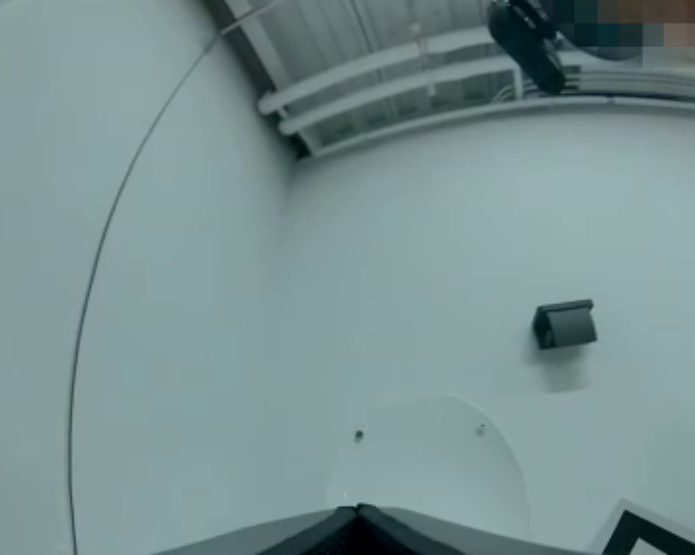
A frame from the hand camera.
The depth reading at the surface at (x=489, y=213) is 122.2cm.
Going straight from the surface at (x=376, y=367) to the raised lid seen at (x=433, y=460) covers 48.6cm.
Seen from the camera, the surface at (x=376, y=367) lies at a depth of 95.5cm.
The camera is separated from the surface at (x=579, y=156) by 129.0cm.
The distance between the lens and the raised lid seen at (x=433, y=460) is 47.7cm.
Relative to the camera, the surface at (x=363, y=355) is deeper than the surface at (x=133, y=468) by 49.5cm.
